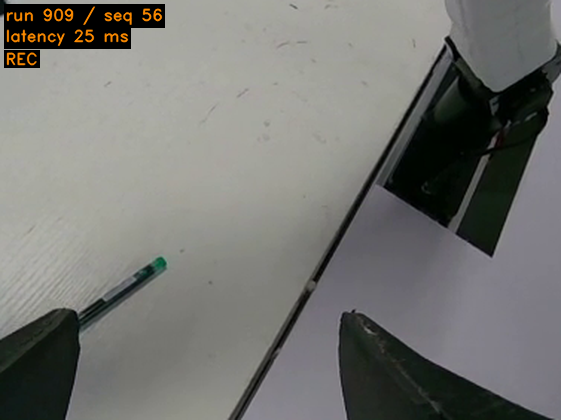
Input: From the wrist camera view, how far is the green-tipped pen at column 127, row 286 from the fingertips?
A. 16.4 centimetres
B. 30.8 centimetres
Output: B
